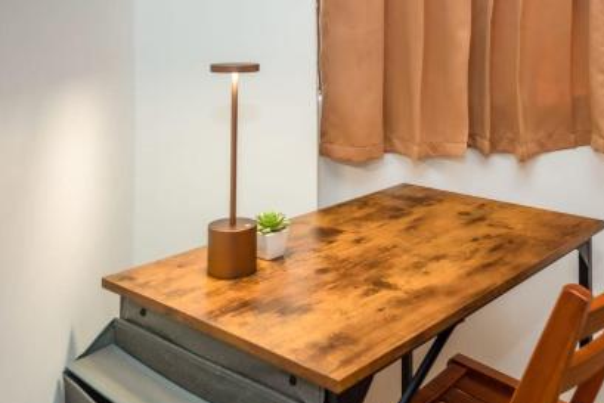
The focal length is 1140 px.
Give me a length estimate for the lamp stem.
~0.25 m
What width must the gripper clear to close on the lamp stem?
~0.01 m
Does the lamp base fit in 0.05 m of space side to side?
no
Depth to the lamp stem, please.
~1.88 m
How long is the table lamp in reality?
~0.35 m
